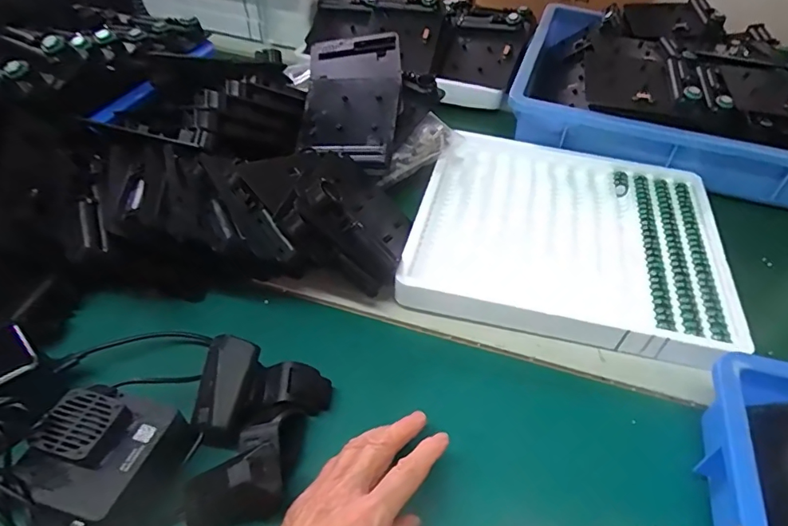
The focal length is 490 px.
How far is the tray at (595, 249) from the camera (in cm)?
53.3
